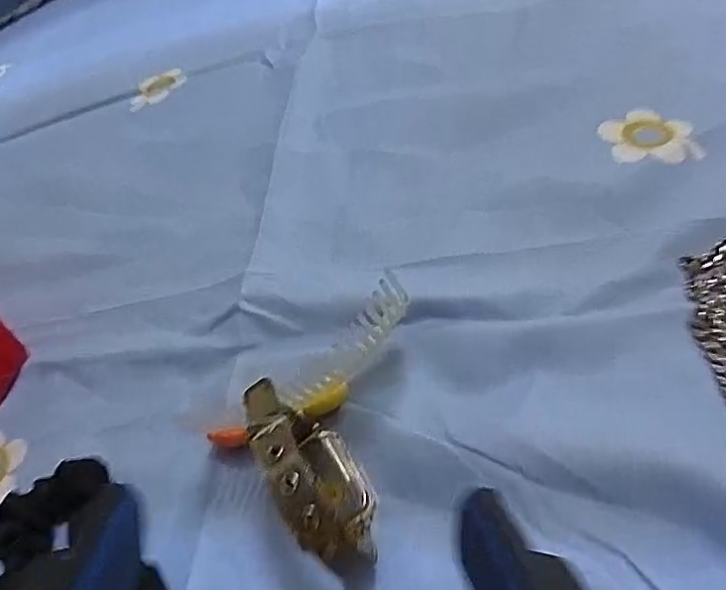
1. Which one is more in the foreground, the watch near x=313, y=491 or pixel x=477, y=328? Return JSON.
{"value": "watch near x=313, y=491"}
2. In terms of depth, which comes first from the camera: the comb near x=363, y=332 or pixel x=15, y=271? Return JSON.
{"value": "comb near x=363, y=332"}
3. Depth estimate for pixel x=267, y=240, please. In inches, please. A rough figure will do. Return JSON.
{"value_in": 11}
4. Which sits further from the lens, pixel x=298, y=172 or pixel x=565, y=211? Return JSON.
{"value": "pixel x=298, y=172"}
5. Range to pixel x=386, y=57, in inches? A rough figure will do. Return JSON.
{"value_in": 14}
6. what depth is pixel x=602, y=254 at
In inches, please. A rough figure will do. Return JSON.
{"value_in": 9}
